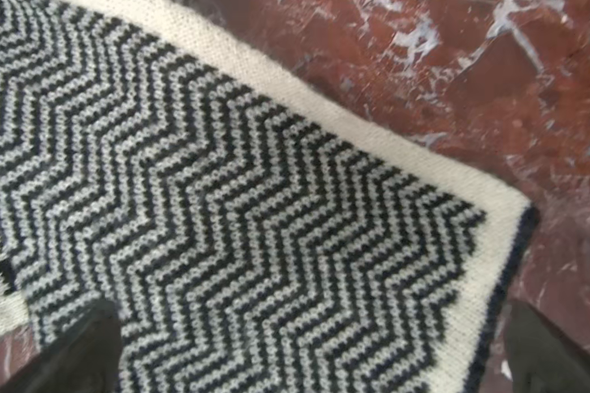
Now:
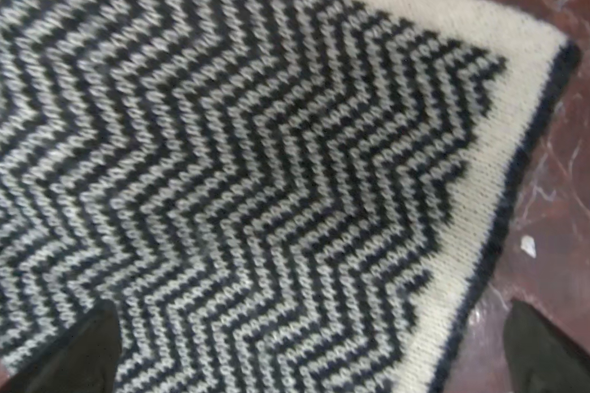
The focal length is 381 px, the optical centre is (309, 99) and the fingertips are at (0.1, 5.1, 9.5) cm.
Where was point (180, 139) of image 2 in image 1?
[243, 250]
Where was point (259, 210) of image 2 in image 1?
[293, 315]
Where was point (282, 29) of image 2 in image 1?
[325, 176]
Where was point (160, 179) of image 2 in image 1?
[224, 280]
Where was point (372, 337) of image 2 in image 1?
out of view
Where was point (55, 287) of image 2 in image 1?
[123, 365]
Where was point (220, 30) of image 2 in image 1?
[284, 173]
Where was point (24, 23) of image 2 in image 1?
[156, 158]
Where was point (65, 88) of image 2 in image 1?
[173, 205]
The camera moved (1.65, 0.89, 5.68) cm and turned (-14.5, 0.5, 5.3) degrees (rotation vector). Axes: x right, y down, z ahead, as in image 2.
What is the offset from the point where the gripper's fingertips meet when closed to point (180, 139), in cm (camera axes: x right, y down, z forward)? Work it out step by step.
In image 1: (243, 250)
Lens distortion: small
Without the rotation = (243, 250) rotated by (14.5, -0.5, -5.3) degrees = (253, 152)
Parallax in x = 253 - 180 = 73 px
Pixels from centre = 253 - 309 = -56 px
Depth = (focal length · move right - pixels from centre · move ahead) / parallax = (381 · 1.65 - (-56) · 5.68) / 73 = (628.65 - (-318.08)) / 73 = 946.73 / 73 = 13.0 cm
Right of the camera = (x - centre x) · depth / focal length = (180 - 309) · 13.0 / 381 = -4.4 cm
Down from the camera = (y - centre y) · depth / focal length = (139 - 99) · 13.0 / 381 = 1.4 cm
From the fingertips = (right, down, depth) - fingertips = (-4.4, 1.4, 13.0) - (0.1, 5.1, 9.5) = (-4.5, -3.7, 3.5) cm
If I closed now, would that point be between the fingertips? no
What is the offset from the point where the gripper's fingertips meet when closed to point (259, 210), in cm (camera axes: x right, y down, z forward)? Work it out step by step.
In image 1: (293, 315)
Lens distortion: small
Without the rotation = (293, 315) rotated by (14.5, -0.5, -5.3) degrees = (305, 202)
Parallax in x = 305 - 259 = 46 px
Pixels from centre = 305 - 309 = -4 px
Depth = (focal length · move right - pixels from centre · move ahead) / parallax = (381 · 1.65 - (-4) · 5.68) / 46 = (628.65 - (-22.72)) / 46 = 651.37 / 46 = 14.2 cm
Right of the camera ≈ -1.9 cm
Down from the camera ≈ 3.9 cm
From the fingertips = (right, down, depth) - fingertips = (-1.9, 3.9, 14.2) - (0.1, 5.1, 9.5) = (-2.0, -1.2, 4.7) cm
If I closed now, would that point be between the fingertips? no
